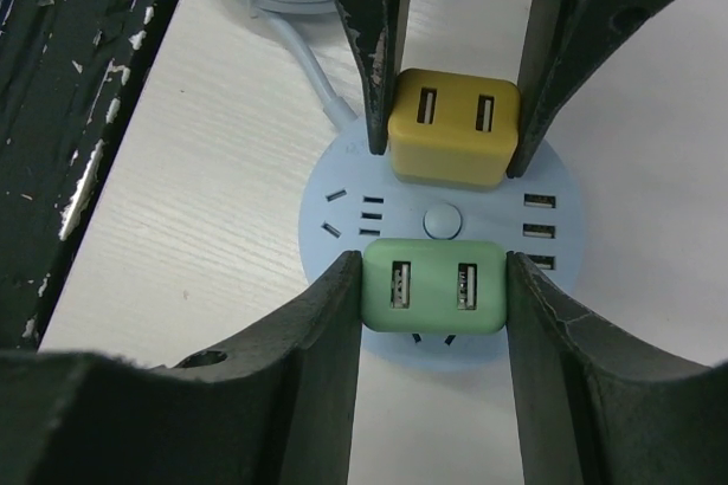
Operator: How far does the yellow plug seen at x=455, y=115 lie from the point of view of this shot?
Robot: ~156 mm
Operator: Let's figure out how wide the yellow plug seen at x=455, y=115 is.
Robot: ~40 mm
